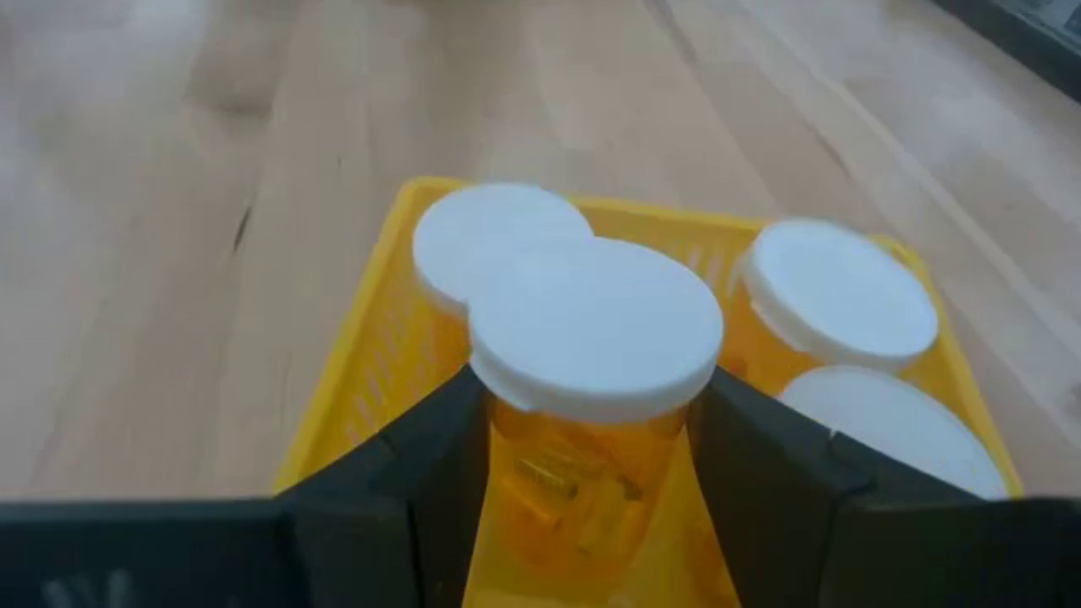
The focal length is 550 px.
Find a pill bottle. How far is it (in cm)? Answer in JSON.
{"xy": [595, 318], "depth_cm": 10.1}
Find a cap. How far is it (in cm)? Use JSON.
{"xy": [494, 217], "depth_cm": 14.2}
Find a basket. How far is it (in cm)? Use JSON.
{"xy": [384, 370], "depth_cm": 13.6}
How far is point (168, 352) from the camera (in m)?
0.187
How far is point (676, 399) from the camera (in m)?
0.092
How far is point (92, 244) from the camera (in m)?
0.216
